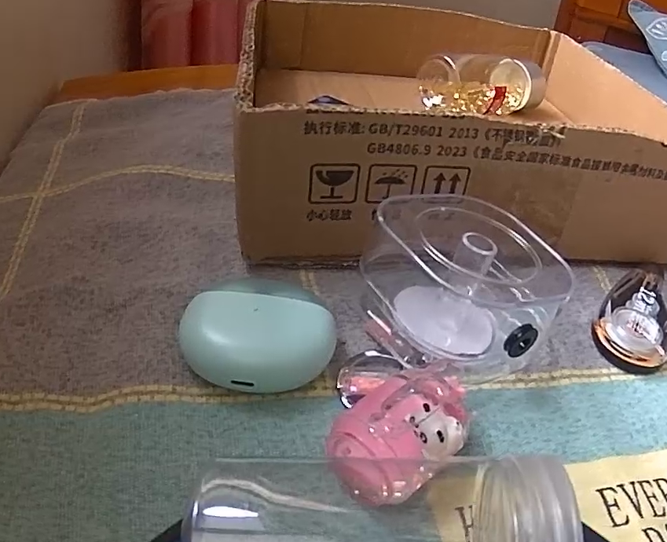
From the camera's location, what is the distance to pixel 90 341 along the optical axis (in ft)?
0.744

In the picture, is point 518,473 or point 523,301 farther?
point 523,301

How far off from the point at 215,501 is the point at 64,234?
0.204 meters

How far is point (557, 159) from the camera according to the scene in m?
0.250

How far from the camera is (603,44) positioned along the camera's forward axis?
125.8 centimetres

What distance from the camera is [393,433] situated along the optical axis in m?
0.174

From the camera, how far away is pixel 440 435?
0.579 ft

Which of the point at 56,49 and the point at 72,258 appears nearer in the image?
the point at 72,258

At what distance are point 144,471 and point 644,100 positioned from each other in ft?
1.181

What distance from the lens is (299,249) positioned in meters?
0.265

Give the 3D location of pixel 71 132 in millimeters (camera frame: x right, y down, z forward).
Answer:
(-183, -103, 376)

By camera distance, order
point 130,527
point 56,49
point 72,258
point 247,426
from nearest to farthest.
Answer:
point 130,527, point 247,426, point 72,258, point 56,49

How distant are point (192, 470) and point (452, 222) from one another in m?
0.137

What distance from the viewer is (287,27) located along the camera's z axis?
1.417 feet

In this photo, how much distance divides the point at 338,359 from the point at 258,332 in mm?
38

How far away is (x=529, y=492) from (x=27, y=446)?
171 millimetres

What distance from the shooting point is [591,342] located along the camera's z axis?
25.1cm

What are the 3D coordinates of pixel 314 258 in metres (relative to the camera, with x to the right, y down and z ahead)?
(-0.009, -0.006, 0.270)

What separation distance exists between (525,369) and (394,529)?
0.133 m

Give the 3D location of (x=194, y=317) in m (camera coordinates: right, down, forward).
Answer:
(-0.052, 0.016, 0.215)

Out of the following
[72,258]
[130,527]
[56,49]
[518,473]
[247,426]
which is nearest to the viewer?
[518,473]

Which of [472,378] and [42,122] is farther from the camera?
[42,122]

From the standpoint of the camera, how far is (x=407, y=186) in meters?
0.251
